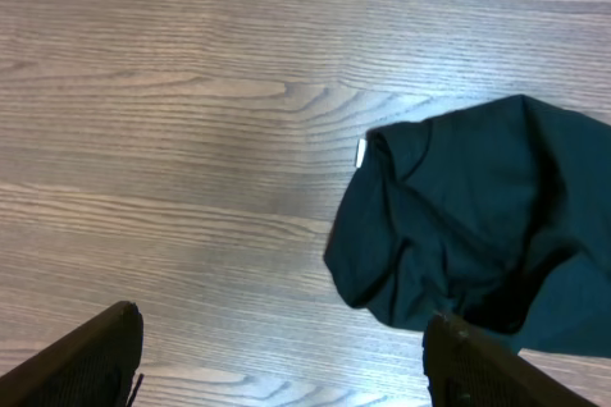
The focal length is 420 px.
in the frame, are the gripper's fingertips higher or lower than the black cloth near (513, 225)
The gripper's fingertips are lower in the frame.
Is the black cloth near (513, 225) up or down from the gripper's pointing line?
Go down.
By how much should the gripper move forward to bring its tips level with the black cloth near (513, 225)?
The black cloth near (513, 225): 9.0 in.
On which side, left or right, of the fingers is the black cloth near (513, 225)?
Right, judging by the image.
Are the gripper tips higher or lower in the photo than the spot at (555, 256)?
The gripper tips are lower in the photo.
